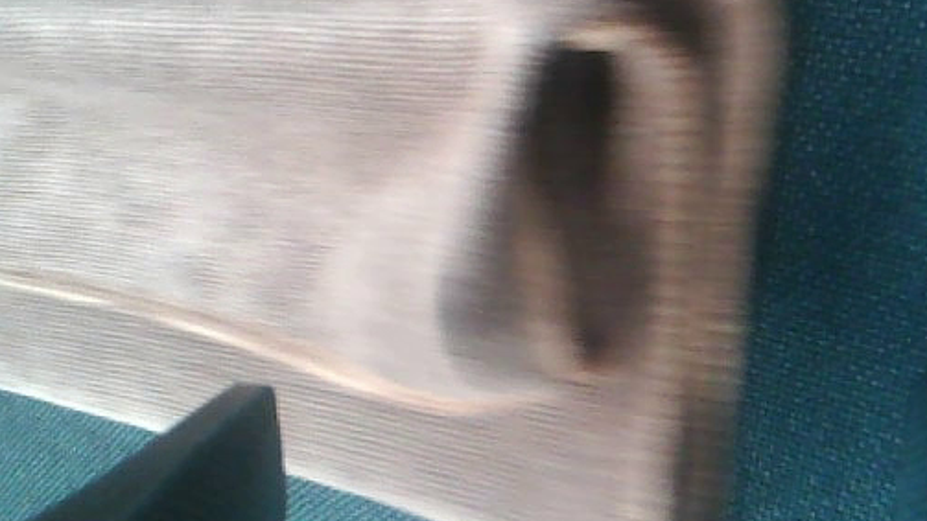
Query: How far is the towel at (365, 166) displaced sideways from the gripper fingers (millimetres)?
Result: left: 37 mm
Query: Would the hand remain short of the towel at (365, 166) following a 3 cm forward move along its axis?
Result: yes
